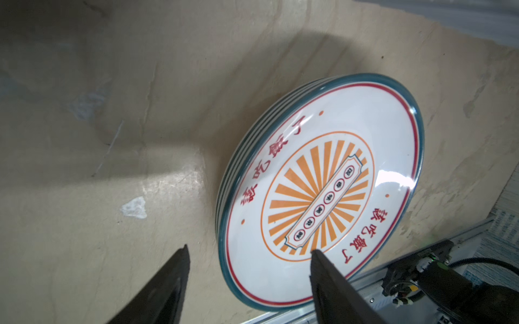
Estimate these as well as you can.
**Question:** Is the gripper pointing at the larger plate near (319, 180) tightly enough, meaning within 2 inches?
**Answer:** No

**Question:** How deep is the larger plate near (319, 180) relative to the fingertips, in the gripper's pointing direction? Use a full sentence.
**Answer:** Moving straight along its axis, the tool tip reaches the level of the larger plate near (319, 180) after 7.0 centimetres.

